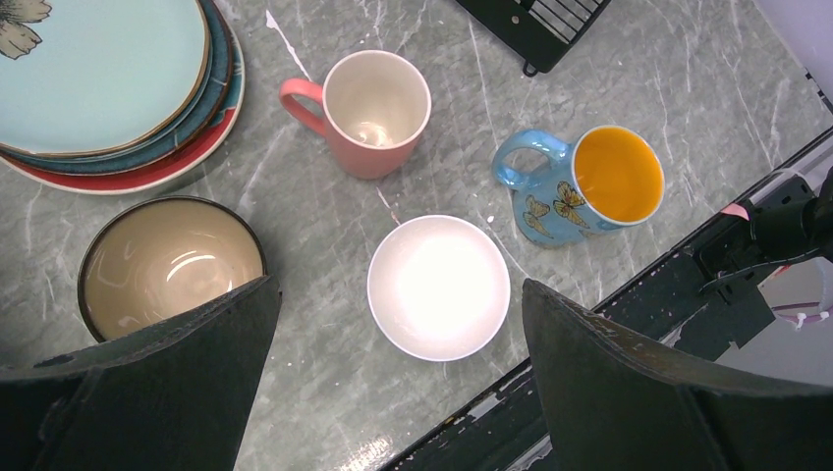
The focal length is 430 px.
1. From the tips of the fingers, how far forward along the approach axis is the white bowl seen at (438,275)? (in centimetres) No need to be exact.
~13 cm
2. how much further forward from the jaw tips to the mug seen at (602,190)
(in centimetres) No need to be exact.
~20 cm
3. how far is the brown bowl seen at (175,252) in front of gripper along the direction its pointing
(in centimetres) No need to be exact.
~12 cm
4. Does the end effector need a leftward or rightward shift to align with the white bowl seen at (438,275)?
Right
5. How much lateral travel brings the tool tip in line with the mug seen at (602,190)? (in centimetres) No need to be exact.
18 cm right
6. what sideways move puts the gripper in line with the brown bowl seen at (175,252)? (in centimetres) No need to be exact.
19 cm left
